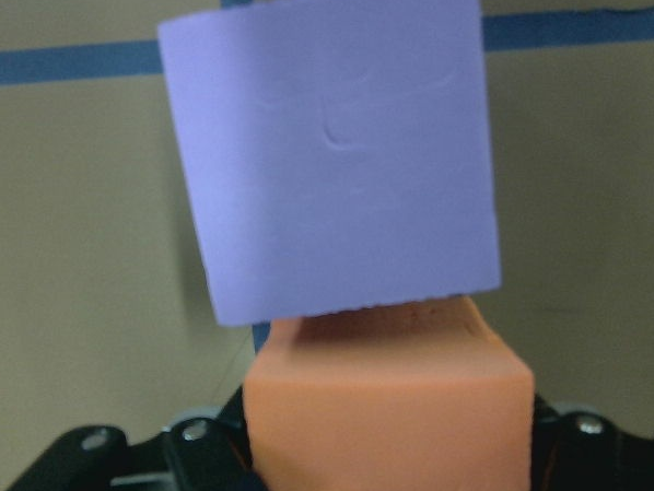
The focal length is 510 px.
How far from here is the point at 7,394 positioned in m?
0.185

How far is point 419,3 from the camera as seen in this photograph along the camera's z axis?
0.089 m

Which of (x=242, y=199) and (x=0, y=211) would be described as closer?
(x=242, y=199)

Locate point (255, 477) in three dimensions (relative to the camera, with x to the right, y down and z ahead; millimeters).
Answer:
(-12, 38, 84)

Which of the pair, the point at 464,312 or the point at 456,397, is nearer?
the point at 456,397

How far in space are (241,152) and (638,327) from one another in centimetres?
14.3

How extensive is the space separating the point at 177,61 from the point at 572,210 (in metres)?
0.124

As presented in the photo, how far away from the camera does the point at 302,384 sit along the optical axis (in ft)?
0.338

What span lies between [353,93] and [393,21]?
0.55 inches

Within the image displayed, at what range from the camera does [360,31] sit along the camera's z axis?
0.091 metres

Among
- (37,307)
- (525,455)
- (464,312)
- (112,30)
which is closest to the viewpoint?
(525,455)

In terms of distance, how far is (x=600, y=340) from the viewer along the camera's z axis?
0.545 ft

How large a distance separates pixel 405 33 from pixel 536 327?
0.114 m

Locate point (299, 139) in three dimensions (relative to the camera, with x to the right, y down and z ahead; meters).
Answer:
(-0.005, -0.020, 0.096)

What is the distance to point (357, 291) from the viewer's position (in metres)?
0.101

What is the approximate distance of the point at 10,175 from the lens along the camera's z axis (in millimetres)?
169

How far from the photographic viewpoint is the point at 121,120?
16.2 cm

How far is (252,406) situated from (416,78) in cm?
7.2

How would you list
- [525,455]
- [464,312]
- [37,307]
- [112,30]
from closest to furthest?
[525,455] < [464,312] < [112,30] < [37,307]

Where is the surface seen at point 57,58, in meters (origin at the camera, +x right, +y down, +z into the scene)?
(-0.083, -0.058, 0.160)

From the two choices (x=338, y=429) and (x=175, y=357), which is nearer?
(x=338, y=429)

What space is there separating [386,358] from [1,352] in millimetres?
147

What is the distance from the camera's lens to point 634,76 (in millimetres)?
149
